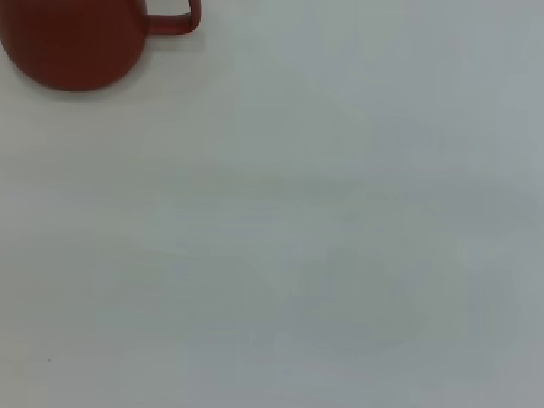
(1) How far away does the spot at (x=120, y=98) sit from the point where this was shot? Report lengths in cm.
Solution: 58 centimeters
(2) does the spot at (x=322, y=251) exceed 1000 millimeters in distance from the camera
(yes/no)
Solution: No
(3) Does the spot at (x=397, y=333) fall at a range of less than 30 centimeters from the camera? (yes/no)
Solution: No
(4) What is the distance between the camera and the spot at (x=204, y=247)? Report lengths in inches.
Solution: 21 inches
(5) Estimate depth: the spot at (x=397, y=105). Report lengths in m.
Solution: 0.59 meters
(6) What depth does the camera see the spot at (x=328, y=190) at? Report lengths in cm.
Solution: 55 centimeters
